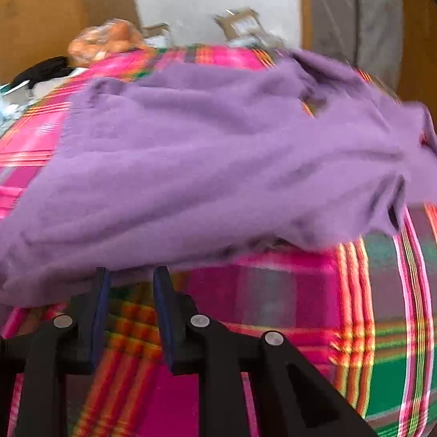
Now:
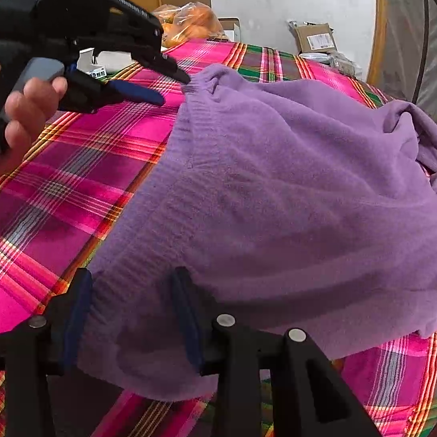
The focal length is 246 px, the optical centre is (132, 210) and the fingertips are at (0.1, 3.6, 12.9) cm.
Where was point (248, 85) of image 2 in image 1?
[128, 86]
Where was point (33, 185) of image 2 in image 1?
out of view
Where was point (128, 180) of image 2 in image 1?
[25, 181]
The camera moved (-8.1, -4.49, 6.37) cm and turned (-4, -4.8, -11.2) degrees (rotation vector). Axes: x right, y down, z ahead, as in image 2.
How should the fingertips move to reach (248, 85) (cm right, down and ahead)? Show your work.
Same point in image 1: (128, 86)
Lens distortion: too large to triangulate
Estimated depth ≈ 21.7 cm
Right of the camera ≈ 12.4 cm
Down from the camera ≈ -13.3 cm
From the fingertips = (right, down, depth) − fingertips = (12.4, -13.3, 21.7) − (0.1, 3.6, 12.9) = (12.3, -16.9, 8.8) cm
Between the fingers? no
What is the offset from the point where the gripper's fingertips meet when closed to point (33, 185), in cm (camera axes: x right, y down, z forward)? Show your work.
Same point in image 1: out of view, so can't triangulate
Estimated depth ≈ 20.3 cm
Right of the camera ≈ -8.6 cm
Down from the camera ≈ -2.2 cm
From the fingertips = (right, down, depth) − fingertips = (-8.6, -2.2, 20.3) − (0.1, 3.6, 12.9) = (-8.7, -5.8, 7.4) cm
Between the fingers? no
